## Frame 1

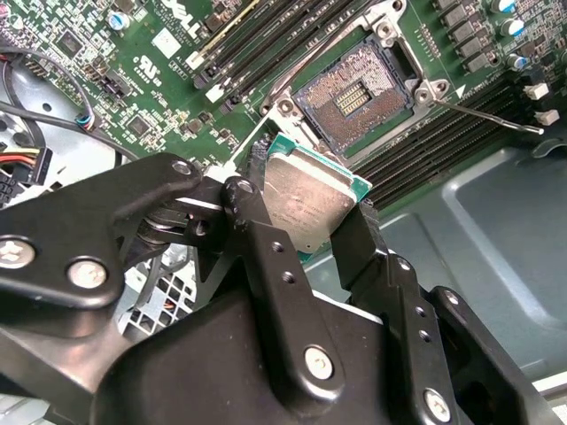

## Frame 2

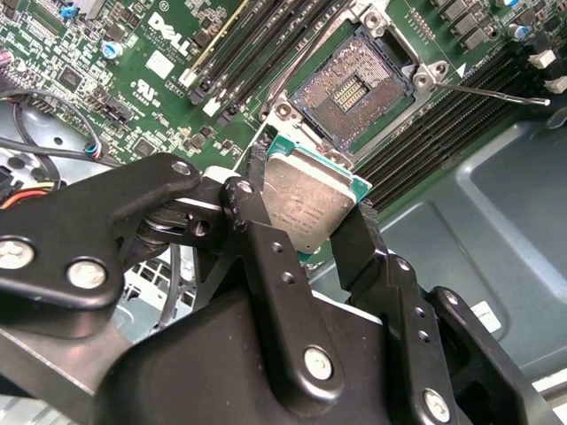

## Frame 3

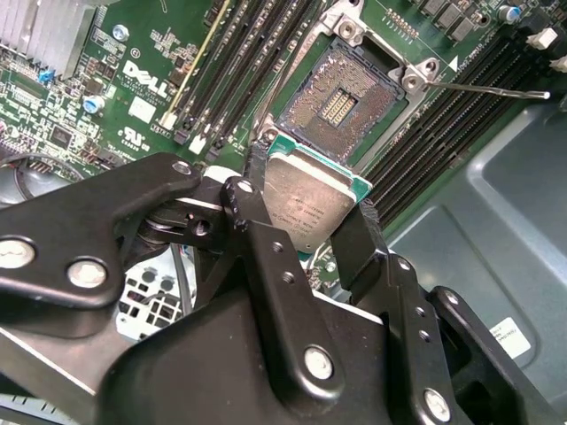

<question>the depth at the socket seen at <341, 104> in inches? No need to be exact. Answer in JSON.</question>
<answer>{"estimate_in": 8}</answer>
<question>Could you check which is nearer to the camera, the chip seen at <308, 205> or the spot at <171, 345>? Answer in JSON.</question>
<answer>{"estimate": "spot at <171, 345>"}</answer>
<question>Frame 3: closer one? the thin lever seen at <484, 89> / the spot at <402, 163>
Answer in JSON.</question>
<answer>{"estimate": "thin lever seen at <484, 89>"}</answer>
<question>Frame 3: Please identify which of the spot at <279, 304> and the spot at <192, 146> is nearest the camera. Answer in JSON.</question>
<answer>{"estimate": "spot at <279, 304>"}</answer>
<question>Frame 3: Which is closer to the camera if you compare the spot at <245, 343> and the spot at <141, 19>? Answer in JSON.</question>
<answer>{"estimate": "spot at <245, 343>"}</answer>
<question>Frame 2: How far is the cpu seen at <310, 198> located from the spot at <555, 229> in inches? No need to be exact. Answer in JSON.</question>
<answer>{"estimate_in": 5}</answer>
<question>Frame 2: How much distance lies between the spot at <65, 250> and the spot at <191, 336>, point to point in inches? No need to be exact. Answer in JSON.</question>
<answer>{"estimate_in": 1}</answer>
